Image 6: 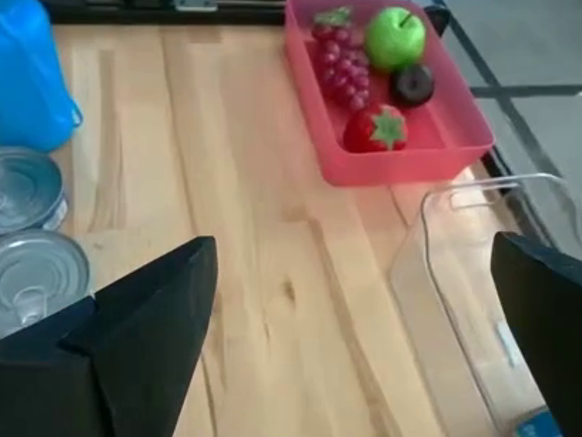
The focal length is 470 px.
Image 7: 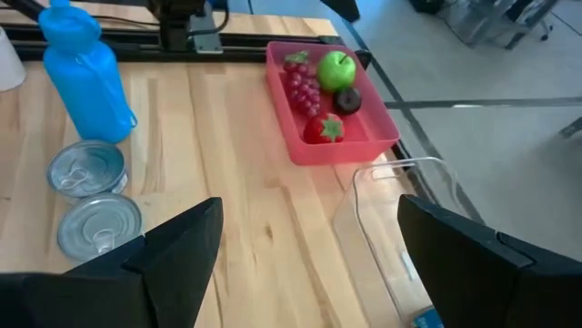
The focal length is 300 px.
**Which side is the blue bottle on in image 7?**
Left.

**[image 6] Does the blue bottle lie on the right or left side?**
Left.

